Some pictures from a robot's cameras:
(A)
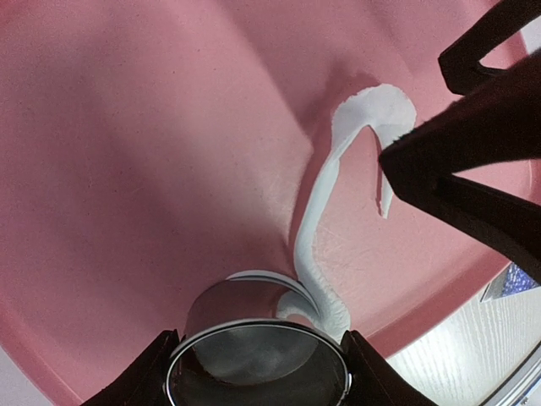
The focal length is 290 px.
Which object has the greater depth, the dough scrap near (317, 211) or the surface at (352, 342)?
dough scrap near (317, 211)
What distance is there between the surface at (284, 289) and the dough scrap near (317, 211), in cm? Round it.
3
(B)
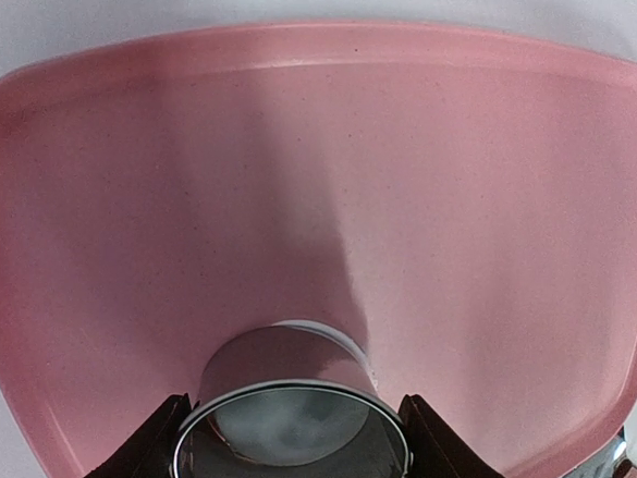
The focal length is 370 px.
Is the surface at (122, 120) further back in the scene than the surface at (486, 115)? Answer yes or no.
No
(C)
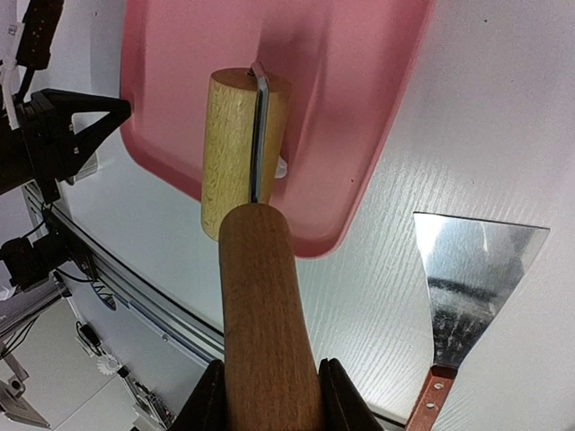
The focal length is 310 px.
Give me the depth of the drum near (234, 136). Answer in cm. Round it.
14
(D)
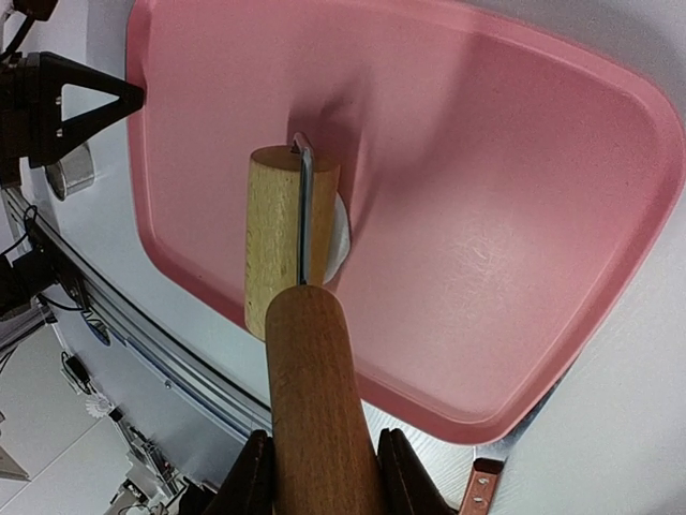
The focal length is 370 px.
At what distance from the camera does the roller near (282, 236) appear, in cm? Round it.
15
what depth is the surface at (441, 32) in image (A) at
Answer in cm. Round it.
10
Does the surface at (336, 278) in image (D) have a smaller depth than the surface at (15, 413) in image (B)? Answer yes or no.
No
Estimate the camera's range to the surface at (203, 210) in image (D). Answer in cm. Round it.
24
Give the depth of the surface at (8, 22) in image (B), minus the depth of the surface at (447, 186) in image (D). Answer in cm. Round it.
-8
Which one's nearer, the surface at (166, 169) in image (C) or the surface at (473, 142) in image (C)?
surface at (473, 142) in image (C)
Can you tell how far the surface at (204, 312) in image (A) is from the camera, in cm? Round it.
9
